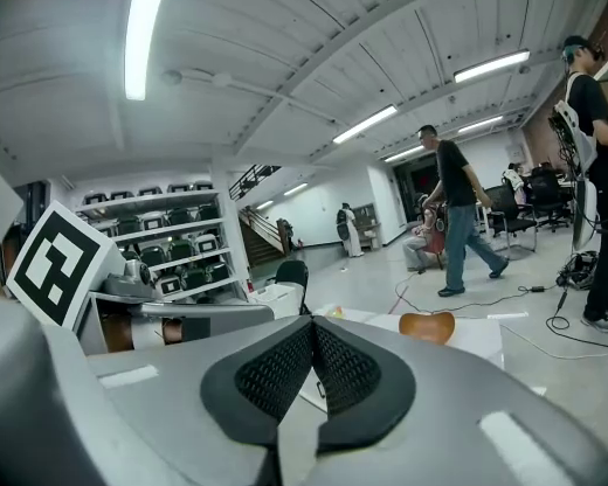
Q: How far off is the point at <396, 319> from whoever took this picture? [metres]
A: approximately 0.83 m
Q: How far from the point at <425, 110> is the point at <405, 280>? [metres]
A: approximately 3.51 m
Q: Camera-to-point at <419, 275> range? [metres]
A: approximately 2.20 m
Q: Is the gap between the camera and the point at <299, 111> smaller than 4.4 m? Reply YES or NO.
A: YES
